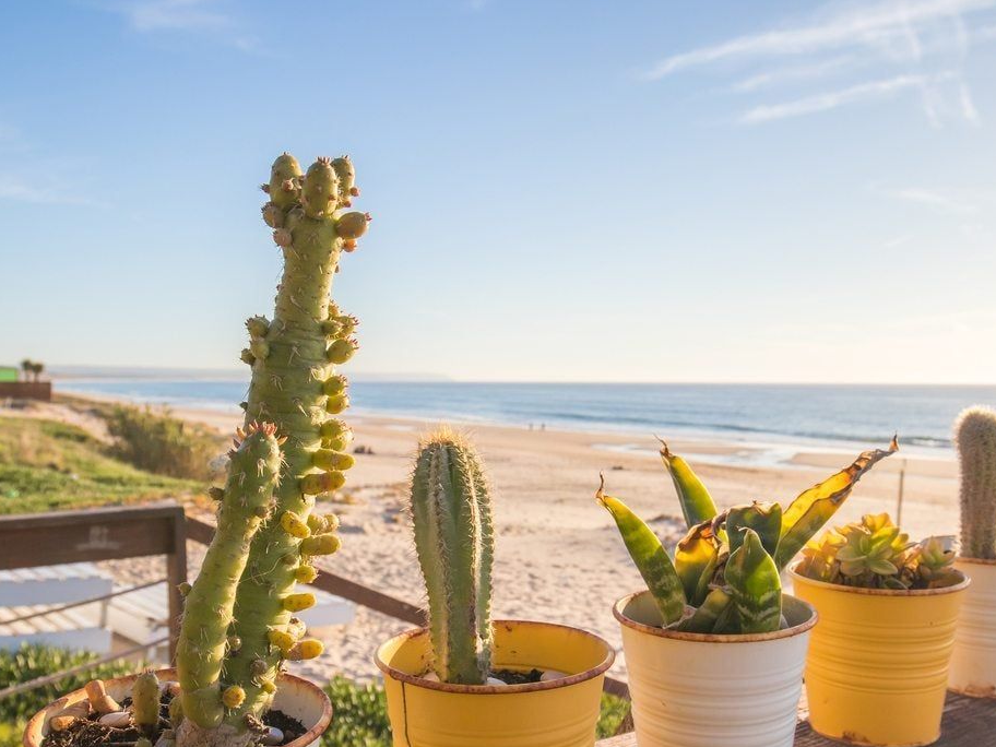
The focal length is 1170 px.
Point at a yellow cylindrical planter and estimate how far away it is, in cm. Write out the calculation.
Position in the image: (879, 661)
Endpoints: (876, 746), (880, 589)
Apparent span = √((880 − 876)² + (746 − 589)²) = 157 px
Real span ≈ 10.0 cm
Depth = focal length × real span ÷ apparent span = 1170 × 10.0 ÷ 157 = 74.5 cm
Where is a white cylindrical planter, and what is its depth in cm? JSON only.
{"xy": [713, 709], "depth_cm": 64.5}
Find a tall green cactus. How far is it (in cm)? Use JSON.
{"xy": [309, 471], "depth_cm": 49.7}
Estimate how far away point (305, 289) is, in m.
0.496
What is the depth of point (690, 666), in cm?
64.1
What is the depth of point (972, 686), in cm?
83.3
